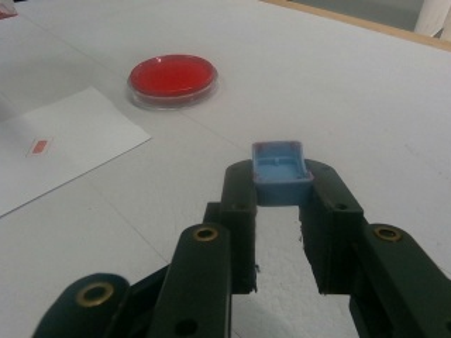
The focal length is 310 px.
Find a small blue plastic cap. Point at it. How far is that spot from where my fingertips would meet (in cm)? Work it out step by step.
Where the fingertips would meet: pixel (274, 186), depth ~ 11.2 cm
Small blue plastic cap: pixel (278, 171), depth ~ 9.7 cm
Forward = object depth - fingertip depth = 9.7 - 11.2 = -1.5 cm
Right of the fingertips ~ 0.0 cm
Down from the fingertips ~ -0.6 cm
Distance = sqrt(forward**2 + right**2 + down**2) = sqrt((-1.5)**2 + 0.0**2 + (-0.6)**2) = 1.6 cm
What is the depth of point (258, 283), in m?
0.149
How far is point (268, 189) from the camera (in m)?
0.090
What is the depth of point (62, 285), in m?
0.147
